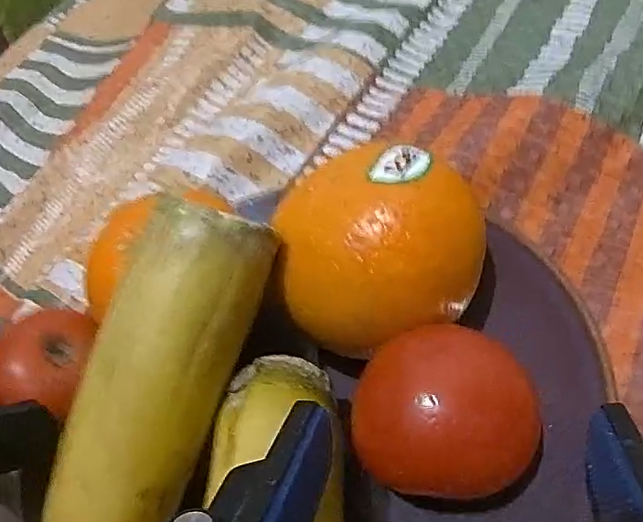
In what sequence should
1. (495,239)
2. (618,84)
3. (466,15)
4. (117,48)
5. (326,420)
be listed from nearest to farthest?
1. (326,420)
2. (495,239)
3. (618,84)
4. (466,15)
5. (117,48)

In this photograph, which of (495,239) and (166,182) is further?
(166,182)

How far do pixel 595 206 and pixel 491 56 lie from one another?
9.7 cm

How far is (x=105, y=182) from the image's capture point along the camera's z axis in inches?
11.15

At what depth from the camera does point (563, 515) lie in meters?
0.118

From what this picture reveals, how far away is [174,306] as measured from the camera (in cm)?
13.4

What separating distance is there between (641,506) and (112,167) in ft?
0.925

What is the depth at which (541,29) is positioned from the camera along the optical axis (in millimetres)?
257

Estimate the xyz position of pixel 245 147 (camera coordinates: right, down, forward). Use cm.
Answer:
(-3.5, -5.0, 24.9)

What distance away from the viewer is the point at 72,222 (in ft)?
0.895

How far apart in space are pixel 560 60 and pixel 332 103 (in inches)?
4.37

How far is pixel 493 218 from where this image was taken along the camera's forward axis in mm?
185

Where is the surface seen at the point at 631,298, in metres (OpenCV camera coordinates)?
(0.102, 0.012, 0.167)

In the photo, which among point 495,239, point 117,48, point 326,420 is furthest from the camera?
point 117,48

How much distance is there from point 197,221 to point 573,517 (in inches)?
4.57

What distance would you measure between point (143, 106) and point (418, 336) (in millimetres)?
229

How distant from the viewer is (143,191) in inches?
9.64

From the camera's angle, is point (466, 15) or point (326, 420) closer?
point (326, 420)

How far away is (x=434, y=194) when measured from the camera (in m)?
0.148

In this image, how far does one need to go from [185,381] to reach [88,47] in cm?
34.3

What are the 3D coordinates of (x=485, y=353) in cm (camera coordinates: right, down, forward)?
(3.8, 2.2, 12.7)

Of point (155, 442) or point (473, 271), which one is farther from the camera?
point (473, 271)

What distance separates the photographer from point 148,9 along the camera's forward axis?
365 mm
